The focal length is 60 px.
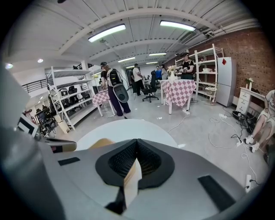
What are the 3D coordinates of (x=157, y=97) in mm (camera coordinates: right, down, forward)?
(905, -567, 2880)

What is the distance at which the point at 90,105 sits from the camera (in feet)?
9.645

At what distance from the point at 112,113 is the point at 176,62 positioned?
4759 millimetres

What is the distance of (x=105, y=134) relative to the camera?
1.071ft

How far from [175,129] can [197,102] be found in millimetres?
1562

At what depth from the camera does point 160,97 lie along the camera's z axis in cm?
271.7

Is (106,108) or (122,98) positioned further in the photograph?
(106,108)

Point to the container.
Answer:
(100,143)

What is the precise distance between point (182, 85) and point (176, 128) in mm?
869

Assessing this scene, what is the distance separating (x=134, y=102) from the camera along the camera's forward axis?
2.714 meters

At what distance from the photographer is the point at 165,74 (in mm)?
2929

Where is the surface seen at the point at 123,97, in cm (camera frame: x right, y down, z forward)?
(-33.6, -27.0, 149.4)

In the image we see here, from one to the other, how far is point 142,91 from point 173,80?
1445 millimetres

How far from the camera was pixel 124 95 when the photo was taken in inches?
59.02

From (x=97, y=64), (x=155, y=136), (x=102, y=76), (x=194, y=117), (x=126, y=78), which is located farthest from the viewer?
(x=126, y=78)

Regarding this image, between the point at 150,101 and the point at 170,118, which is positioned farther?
the point at 150,101

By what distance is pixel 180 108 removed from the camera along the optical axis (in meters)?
1.630

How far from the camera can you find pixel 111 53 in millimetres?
3047
